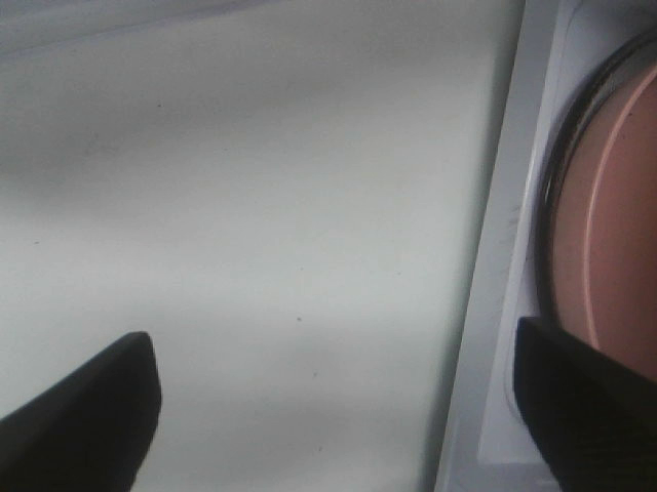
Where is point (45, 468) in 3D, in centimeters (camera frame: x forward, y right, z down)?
(7.5, -4.1, 3.5)

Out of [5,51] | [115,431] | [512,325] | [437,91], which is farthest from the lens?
[437,91]

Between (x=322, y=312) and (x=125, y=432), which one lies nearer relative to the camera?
(x=125, y=432)

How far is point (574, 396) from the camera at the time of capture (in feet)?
0.315

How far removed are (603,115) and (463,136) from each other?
0.251ft

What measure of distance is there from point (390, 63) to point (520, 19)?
0.094 meters

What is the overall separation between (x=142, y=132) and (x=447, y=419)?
0.762ft

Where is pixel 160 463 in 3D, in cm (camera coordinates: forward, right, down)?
(24.9, -8.1, 11.4)

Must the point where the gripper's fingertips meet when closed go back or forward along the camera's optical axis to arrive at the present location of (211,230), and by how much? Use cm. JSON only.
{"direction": "forward", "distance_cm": 13.2}

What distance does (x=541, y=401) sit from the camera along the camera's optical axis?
108mm

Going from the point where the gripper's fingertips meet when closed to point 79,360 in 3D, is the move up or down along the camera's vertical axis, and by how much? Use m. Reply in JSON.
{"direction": "down", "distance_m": 0.029}

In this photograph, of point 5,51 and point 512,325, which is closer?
point 5,51

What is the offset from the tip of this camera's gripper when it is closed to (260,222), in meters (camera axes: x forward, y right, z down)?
(0.141, -0.035, -0.034)

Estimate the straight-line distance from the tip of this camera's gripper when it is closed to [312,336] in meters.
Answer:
0.156

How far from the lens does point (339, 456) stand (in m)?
0.283

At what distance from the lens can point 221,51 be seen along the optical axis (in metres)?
0.252

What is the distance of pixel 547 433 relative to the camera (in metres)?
0.107

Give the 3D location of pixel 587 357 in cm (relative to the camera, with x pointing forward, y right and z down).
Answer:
(9.7, 4.9, 2.4)

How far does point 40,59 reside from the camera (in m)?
0.225

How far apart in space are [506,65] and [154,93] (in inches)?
8.03

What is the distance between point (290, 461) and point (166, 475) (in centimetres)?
6.2

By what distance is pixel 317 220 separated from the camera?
27.2 cm

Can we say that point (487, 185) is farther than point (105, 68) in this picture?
Yes

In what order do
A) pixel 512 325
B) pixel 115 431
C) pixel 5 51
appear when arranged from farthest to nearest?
pixel 512 325, pixel 5 51, pixel 115 431

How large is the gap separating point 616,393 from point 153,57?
0.229 m

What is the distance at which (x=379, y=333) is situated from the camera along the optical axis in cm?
28.8

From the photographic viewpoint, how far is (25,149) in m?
0.224
